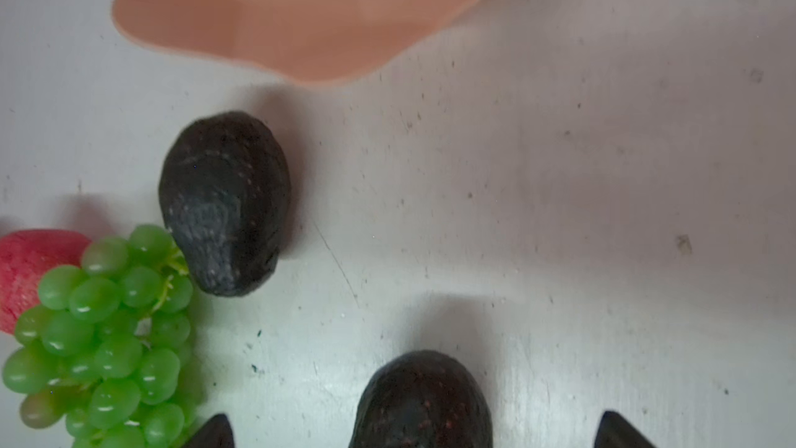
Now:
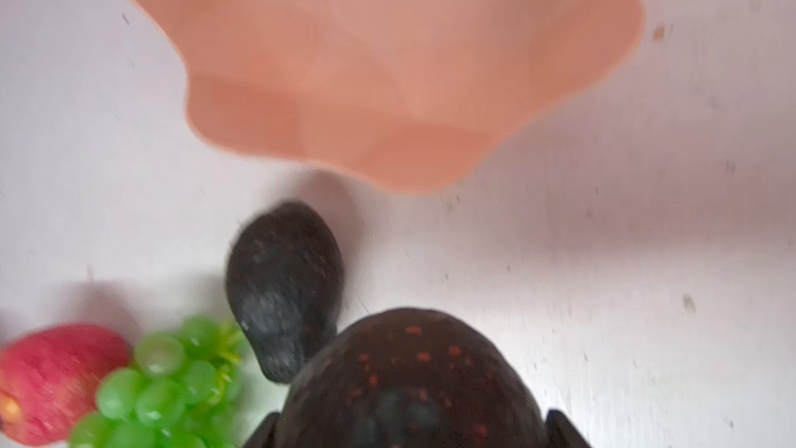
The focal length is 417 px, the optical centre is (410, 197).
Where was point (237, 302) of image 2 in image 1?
[165, 205]
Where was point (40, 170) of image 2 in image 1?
[40, 89]
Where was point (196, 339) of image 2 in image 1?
[145, 247]
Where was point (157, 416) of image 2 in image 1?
[87, 310]
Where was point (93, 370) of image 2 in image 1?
hidden
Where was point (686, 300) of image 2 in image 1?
[681, 241]
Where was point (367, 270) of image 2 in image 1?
[321, 193]
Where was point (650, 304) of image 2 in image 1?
[634, 243]
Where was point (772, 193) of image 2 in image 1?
out of view
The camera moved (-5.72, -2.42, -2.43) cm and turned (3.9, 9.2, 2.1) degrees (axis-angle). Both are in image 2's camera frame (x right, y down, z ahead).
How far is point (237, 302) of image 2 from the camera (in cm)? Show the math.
Match in image 1: (165, 205)
Lens distortion: small
With the camera's turn undone = (165, 205) rotated by (-3.9, -9.2, -2.1) degrees = (64, 248)
Disparity in x = 64 - 237 = -173 px
Pixels from centre = 64 - 410 = -346 px
Depth = (focal length × move right - pixels from centre × move ahead) / disparity = (417 × (-5.72) - (-346) × (-2.43)) / (-173) = (-2385.24 - 840.78) / (-173) = -3226.02 / (-173) = 18.6 cm
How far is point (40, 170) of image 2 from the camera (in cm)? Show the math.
Match in image 1: (40, 89)
Lens distortion: small
With the camera's turn undone = (40, 89) rotated by (-3.9, -9.2, -2.1) degrees = (-97, 119)
Disparity in x = -97 - 40 = -137 px
Pixels from centre = -97 - 410 = -507 px
Depth = (focal length × move right - pixels from centre × move ahead) / disparity = (417 × (-5.72) - (-507) × (-2.43)) / (-137) = (-2385.24 - 1232.01) / (-137) = -3617.25 / (-137) = 26.4 cm
